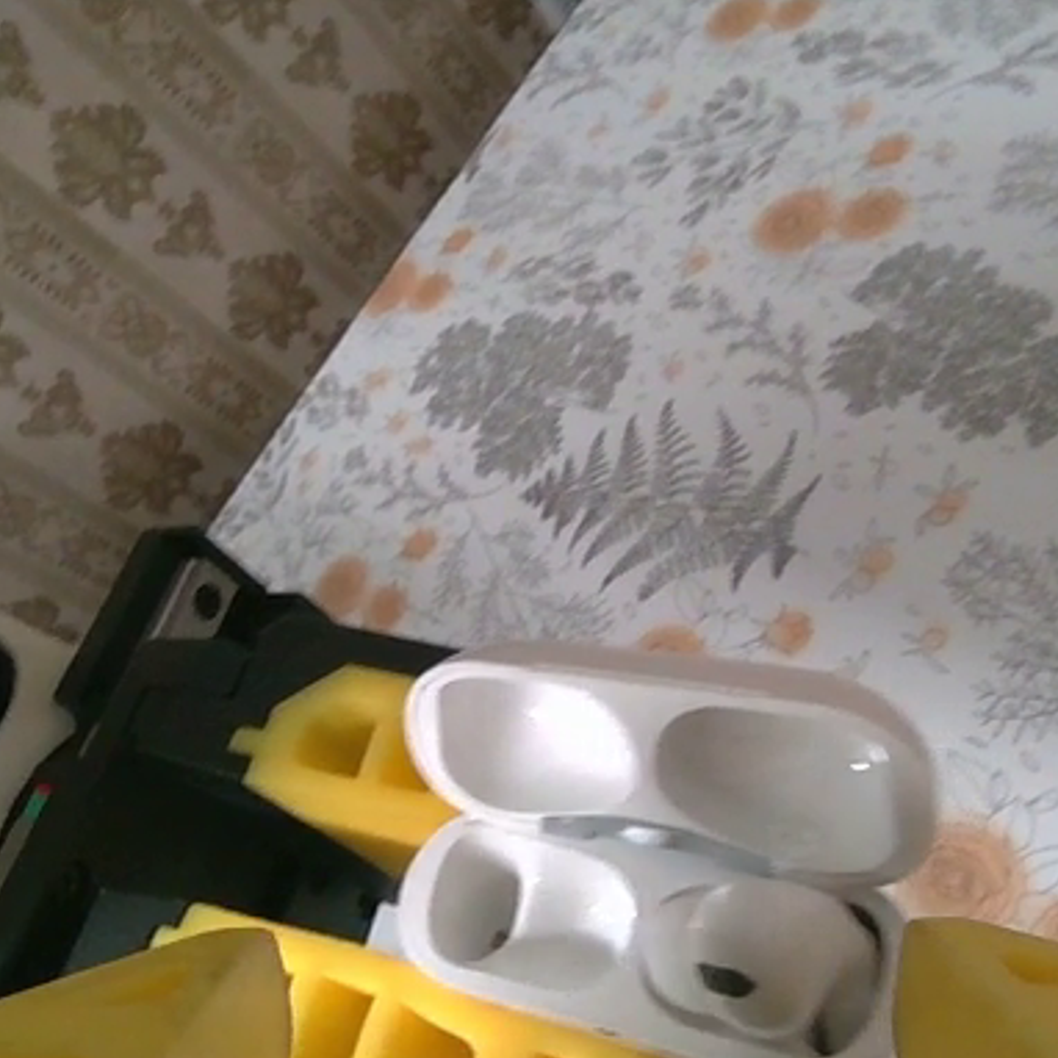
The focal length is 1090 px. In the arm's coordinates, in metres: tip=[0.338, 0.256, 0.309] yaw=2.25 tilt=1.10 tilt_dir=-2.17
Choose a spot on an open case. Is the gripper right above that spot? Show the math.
Open case: pixel (657, 771)
Where the gripper would land: (706, 1016)
Error right in the picture ≈ 0.000 m
Error up in the picture ≈ 0.023 m
Picture right, in the arm's axes = (cos(yaw), sin(yaw)) = (cos(2.25), sin(2.25)) = (-0.628, 0.778)
Picture up, in the arm's axes = (-sin(yaw), cos(yaw)) = (-0.778, -0.628)
Move = error right × picture right + error up × picture up = 0.000 × (-0.628, 0.778) + 0.023 × (-0.778, -0.628) = (-0.018, -0.014) m
Target = tip + move = (0.338, 0.256) + (-0.018, -0.014) = (0.320, 0.242) m
Length of the move = √((-0.018)² + (-0.014)²) = 0.023 m
Lined up (within 0.02 m)? 0.023 ≥ 0.02, so no
